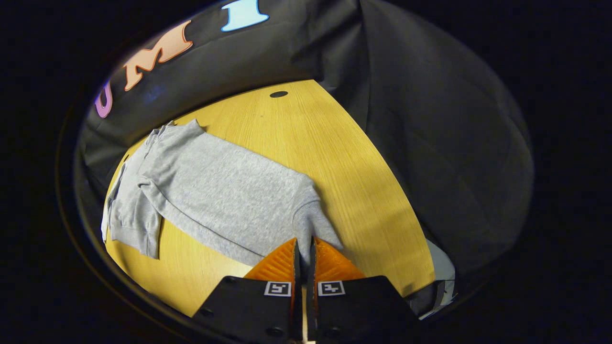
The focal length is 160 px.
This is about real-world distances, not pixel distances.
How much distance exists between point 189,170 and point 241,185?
0.416ft

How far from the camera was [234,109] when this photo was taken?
1.190 feet

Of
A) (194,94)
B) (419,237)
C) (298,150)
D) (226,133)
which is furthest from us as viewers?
(194,94)

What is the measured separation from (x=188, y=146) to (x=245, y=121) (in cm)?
15.3

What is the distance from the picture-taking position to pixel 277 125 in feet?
0.957

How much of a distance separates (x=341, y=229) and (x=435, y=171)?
50.4cm

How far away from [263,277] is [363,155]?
22.2cm

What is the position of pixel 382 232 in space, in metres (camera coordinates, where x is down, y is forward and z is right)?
(0.076, 0.154, 0.089)

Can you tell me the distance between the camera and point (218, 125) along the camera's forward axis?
0.313m

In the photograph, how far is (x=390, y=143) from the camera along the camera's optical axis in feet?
1.949

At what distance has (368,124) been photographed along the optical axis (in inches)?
26.76

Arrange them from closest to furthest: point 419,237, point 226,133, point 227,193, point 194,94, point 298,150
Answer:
1. point 419,237
2. point 227,193
3. point 298,150
4. point 226,133
5. point 194,94

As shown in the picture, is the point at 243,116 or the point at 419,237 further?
the point at 243,116

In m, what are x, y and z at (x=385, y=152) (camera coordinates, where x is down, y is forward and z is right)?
(-0.126, 0.654, 0.375)

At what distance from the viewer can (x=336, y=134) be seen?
0.863ft

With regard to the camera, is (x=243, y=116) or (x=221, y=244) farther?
(x=243, y=116)

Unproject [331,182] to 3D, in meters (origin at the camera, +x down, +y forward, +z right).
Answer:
(0.010, 0.203, 0.034)

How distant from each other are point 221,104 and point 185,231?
45.9 cm

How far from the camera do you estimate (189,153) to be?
9.97 inches

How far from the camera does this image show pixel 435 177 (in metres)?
0.421

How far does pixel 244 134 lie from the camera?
0.923 ft

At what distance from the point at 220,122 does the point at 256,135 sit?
0.494 feet
